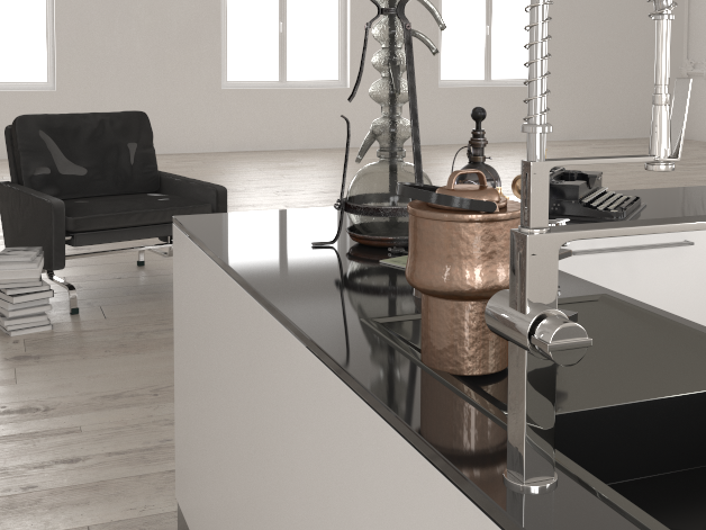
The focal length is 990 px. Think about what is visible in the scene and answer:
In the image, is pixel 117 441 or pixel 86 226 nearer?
pixel 117 441

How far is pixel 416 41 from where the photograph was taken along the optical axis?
44.9 feet

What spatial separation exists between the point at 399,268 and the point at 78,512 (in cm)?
148

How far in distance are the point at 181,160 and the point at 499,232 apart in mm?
11016

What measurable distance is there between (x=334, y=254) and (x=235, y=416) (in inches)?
15.6

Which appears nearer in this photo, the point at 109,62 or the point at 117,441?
the point at 117,441

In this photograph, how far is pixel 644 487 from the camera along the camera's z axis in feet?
4.37

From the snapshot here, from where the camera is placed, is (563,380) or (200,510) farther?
(200,510)

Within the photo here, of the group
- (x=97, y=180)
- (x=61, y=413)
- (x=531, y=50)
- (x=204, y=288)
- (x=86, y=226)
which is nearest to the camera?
(x=531, y=50)

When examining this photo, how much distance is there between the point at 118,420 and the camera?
374 cm

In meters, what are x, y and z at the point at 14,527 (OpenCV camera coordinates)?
(-0.94, 0.72, 2.96)

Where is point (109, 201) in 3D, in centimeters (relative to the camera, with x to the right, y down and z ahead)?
(-129, -34, 534)

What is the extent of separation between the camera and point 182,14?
12.5 meters

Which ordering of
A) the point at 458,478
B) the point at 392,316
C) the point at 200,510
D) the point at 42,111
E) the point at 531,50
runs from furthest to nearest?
the point at 42,111 > the point at 200,510 > the point at 392,316 > the point at 458,478 > the point at 531,50

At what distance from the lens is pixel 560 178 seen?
9.58 ft

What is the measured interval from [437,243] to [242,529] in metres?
1.00

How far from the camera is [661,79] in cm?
104

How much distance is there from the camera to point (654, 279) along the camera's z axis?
261 centimetres

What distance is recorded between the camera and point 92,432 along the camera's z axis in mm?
3632

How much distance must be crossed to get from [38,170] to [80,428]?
234cm

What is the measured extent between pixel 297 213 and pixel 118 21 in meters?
10.3

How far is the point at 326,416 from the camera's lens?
5.04 ft

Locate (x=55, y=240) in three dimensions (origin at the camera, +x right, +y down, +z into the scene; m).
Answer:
(-1.46, -0.13, 5.00)
